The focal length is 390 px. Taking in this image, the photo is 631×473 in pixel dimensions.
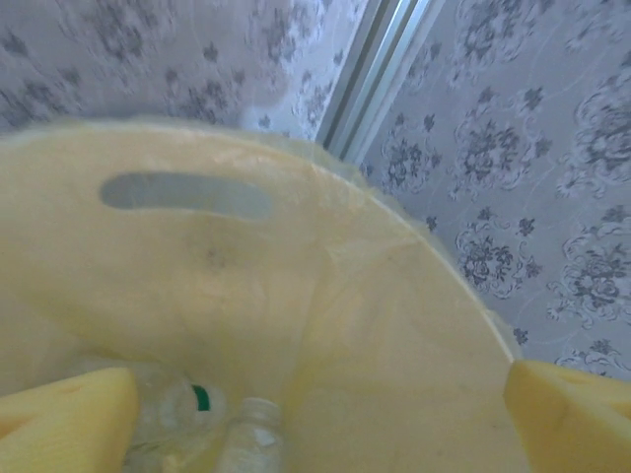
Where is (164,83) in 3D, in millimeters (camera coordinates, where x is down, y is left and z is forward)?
(-113, 112, 280)

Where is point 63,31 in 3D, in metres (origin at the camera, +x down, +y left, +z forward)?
(-0.122, 0.150, 0.225)

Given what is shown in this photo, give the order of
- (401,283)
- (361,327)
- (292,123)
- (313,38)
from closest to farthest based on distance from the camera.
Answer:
(401,283) → (361,327) → (313,38) → (292,123)

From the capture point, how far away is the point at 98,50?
24.2cm

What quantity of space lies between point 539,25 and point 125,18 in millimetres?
256

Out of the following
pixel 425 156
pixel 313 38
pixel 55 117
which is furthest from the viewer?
pixel 425 156

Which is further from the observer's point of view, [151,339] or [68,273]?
[151,339]

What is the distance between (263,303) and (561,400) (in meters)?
0.213

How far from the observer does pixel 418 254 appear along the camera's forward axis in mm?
187

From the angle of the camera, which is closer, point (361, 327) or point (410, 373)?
point (410, 373)

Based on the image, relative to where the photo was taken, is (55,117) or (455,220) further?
(455,220)

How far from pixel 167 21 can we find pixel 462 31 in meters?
0.207

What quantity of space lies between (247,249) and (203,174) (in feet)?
0.202

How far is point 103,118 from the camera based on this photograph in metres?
0.279

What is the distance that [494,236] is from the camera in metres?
0.293

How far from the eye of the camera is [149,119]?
298mm

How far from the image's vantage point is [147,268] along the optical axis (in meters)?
0.237

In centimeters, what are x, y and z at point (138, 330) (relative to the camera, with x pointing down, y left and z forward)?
(6.5, 12.3, 26.4)

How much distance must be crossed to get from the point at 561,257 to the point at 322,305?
16.2 centimetres

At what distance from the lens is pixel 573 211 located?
9.53 inches

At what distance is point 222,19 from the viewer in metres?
0.263

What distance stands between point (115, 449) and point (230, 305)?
0.190m

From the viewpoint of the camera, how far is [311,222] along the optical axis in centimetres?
21.7
